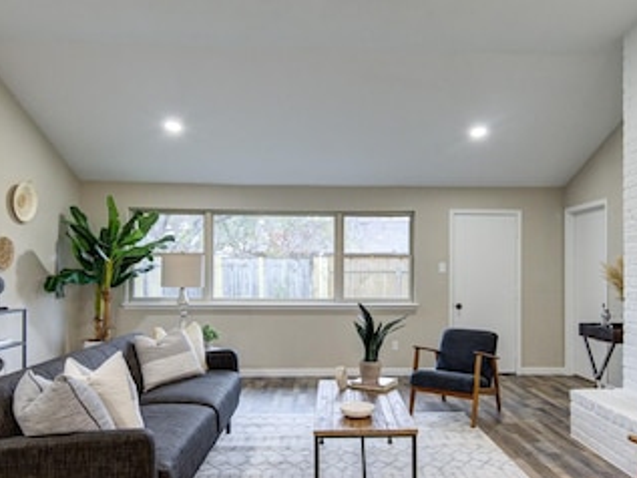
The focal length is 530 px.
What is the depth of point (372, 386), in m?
3.44
